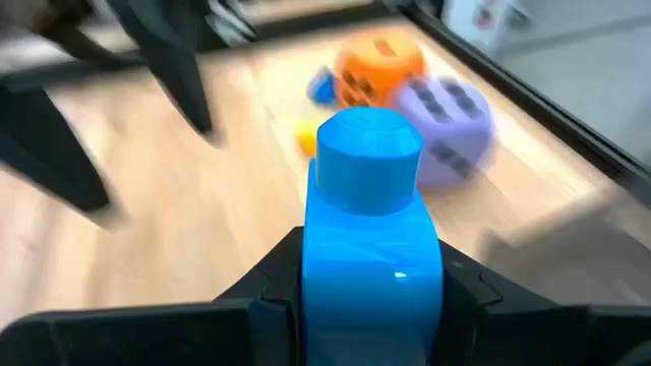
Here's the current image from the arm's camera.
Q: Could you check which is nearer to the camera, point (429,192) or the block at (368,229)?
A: the block at (368,229)
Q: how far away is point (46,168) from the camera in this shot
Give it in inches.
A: 4.6 in
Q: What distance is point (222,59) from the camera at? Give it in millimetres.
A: 513 mm
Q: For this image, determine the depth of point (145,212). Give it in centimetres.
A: 32.2 cm
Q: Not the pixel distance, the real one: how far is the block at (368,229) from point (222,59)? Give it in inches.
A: 20.0 in
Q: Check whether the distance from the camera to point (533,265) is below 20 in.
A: yes
